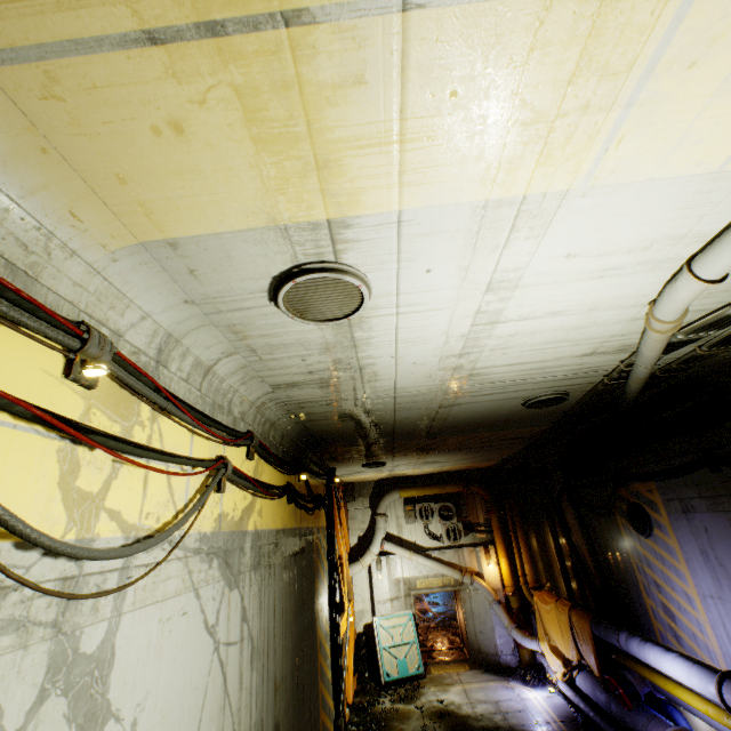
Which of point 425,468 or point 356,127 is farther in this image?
point 425,468

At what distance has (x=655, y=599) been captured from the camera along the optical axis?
29.8 feet

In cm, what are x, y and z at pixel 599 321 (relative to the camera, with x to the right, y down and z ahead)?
(266, -50, 416)

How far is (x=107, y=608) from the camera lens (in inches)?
92.4

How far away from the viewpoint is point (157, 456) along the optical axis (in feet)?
9.25

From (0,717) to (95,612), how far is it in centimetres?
59

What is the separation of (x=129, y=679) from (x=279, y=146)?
3.50 meters

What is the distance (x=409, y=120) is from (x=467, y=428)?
771 cm

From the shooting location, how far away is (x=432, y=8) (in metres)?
1.47

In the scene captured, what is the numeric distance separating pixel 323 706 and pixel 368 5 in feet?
35.3

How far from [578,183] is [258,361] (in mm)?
3443

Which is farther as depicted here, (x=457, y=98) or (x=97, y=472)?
(x=97, y=472)

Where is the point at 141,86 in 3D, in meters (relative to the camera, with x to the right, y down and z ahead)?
(-0.99, -1.24, 1.62)

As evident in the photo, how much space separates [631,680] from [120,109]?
527 inches

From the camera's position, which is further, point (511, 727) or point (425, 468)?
point (425, 468)

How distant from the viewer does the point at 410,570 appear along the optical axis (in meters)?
15.1

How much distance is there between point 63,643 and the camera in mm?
2014

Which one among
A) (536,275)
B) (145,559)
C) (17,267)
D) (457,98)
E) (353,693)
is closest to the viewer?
(457,98)

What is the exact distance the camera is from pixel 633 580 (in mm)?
9828

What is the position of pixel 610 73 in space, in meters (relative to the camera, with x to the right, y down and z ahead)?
(1.18, -1.40, 1.75)

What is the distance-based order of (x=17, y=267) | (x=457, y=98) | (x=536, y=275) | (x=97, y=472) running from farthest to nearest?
(x=536, y=275)
(x=97, y=472)
(x=17, y=267)
(x=457, y=98)

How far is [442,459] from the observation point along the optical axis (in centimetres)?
1301

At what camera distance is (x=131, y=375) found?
2.76m
